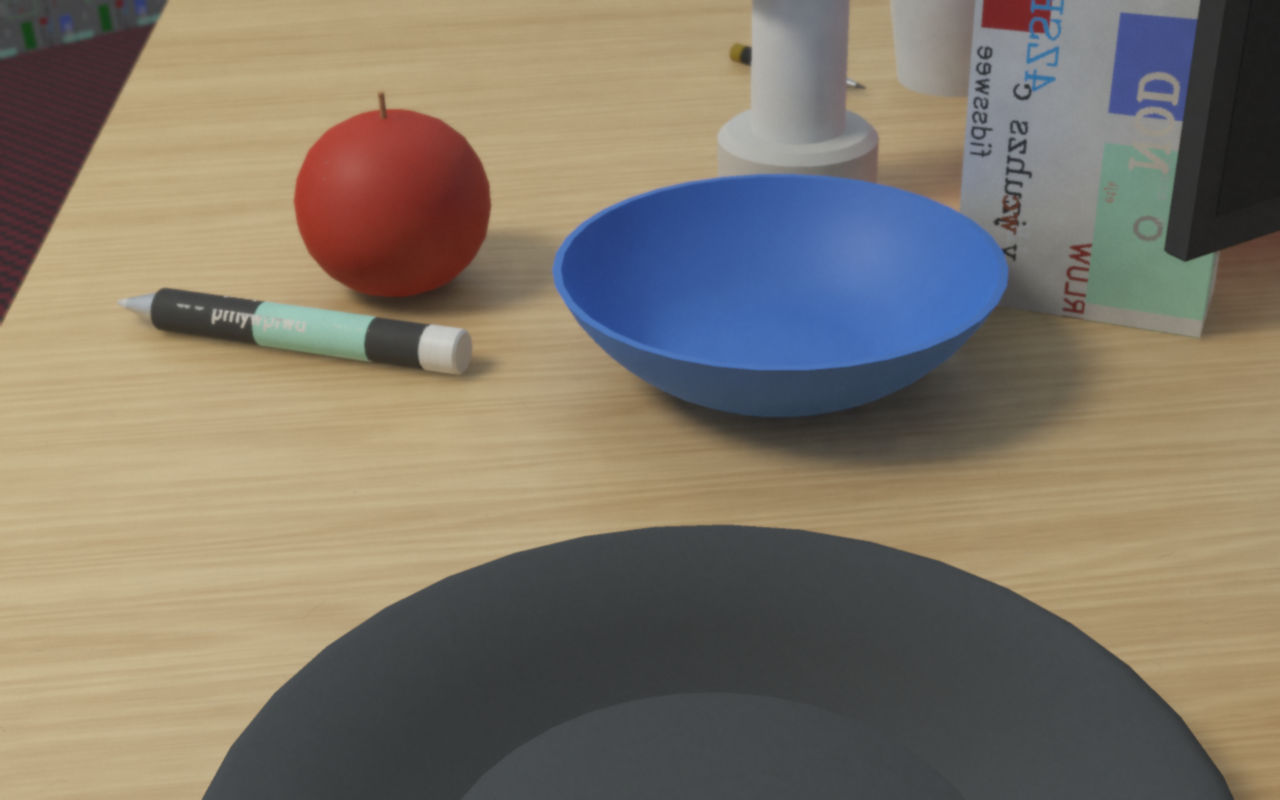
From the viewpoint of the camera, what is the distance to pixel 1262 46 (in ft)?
1.38

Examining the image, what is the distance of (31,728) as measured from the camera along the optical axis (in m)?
0.43

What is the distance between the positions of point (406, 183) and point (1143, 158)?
0.873 feet

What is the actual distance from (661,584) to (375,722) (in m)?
0.09

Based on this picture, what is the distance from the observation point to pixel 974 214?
0.61 m

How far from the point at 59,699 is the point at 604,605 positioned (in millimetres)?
150

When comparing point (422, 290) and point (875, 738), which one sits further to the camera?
point (422, 290)

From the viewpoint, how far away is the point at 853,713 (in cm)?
42.2

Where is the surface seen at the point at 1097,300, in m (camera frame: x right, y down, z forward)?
(0.171, -0.037, 0.608)

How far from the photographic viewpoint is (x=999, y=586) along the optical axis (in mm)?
436

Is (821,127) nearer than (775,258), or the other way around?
(775,258)

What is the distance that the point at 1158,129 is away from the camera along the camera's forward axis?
0.57m

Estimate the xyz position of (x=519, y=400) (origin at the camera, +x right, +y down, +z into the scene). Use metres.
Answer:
(-0.043, 0.000, 0.575)

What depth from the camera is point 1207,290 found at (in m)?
0.59

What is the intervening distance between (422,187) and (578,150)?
0.18 m

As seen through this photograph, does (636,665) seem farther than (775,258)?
No

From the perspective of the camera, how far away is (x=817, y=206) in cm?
63.6
